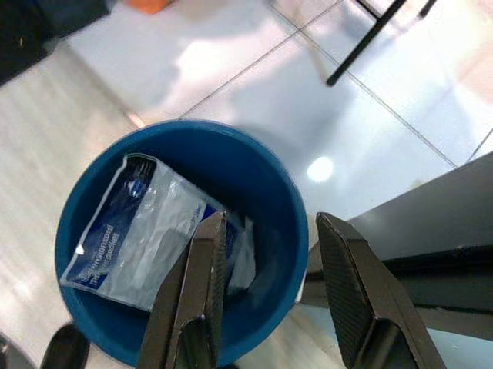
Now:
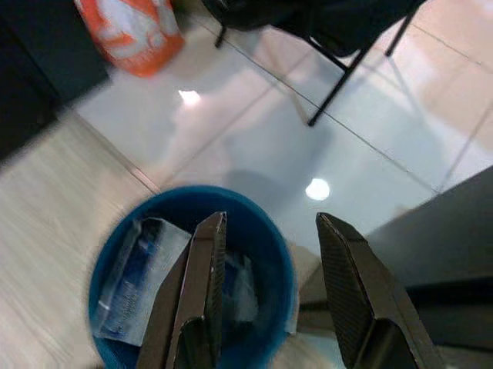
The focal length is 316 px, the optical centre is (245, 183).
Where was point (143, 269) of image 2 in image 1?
[128, 213]
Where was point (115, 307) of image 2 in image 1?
[87, 251]
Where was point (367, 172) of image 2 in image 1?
[387, 141]
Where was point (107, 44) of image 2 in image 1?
out of view
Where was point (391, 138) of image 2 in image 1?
[417, 107]
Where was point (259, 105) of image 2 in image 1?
[274, 57]
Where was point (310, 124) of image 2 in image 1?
[328, 82]
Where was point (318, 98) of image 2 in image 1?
[340, 54]
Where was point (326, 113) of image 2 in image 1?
[347, 72]
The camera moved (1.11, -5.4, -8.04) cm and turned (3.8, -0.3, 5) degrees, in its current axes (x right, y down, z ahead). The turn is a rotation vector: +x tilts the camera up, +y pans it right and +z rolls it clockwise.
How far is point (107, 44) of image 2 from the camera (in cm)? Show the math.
Same point in image 1: out of view, so can't triangulate
Estimated depth ≈ 82.9 cm
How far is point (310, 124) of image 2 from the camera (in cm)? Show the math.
Same point in image 1: (328, 82)
Lens distortion: small
With the camera's turn undone = (328, 82) rotated by (-3.8, 0.3, -5) degrees = (320, 98)
Parallax in y = 98 - 124 = -26 px
Pixels from centre = 98 - 183 = -85 px
Depth = (focal length · move down - pixels from centre · move ahead) / parallax = (316 · (-5.4) - (-85) · (-8.04)) / (-26) = (-1706.4 - 683.4) / (-26) = -2389.8 / (-26) = 91.9 cm
